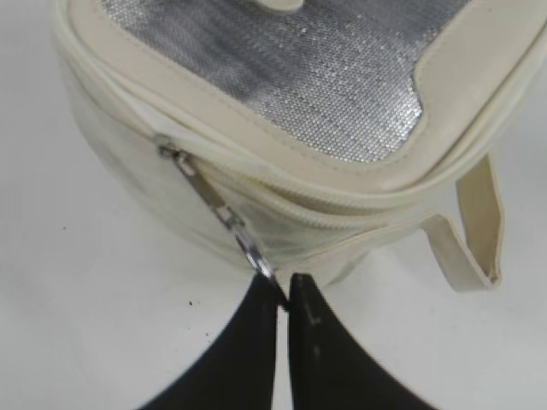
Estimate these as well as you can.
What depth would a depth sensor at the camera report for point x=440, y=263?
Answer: The scene depth at point x=440, y=263 is 250 mm.
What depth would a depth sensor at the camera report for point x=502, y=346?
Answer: The scene depth at point x=502, y=346 is 230 mm.
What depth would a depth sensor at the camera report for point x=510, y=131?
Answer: The scene depth at point x=510, y=131 is 292 mm.
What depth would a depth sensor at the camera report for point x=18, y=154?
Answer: The scene depth at point x=18, y=154 is 276 mm.
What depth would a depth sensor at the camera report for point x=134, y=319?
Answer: The scene depth at point x=134, y=319 is 231 mm.
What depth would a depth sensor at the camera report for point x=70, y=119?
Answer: The scene depth at point x=70, y=119 is 289 mm.
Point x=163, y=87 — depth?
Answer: The distance from the camera to point x=163, y=87 is 126 mm.
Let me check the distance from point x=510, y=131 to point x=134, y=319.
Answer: A straight line from point x=510, y=131 to point x=134, y=319 would be 271 mm long.
